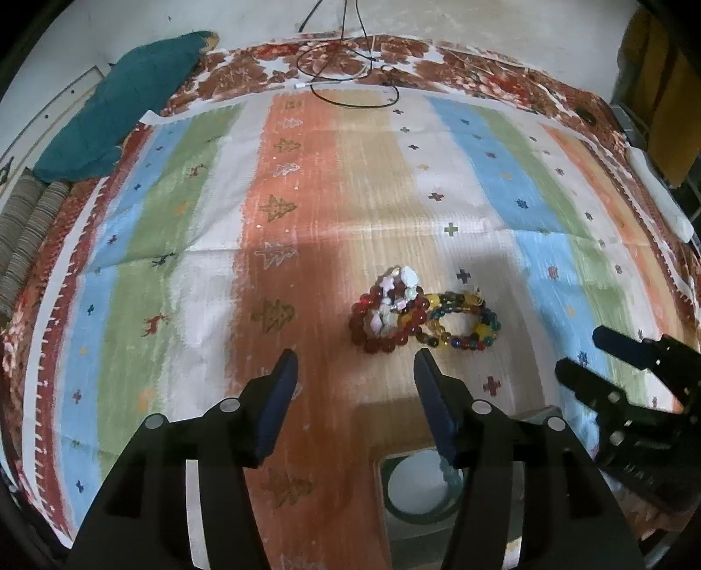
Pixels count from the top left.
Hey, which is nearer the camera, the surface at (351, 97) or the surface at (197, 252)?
the surface at (197, 252)
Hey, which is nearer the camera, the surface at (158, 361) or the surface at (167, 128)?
the surface at (158, 361)
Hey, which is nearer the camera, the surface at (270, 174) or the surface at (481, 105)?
the surface at (270, 174)
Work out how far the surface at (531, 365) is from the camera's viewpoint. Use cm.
approximately 22.0 centimeters
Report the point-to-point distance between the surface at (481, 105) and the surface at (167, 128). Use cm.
approximately 73.2 centimeters
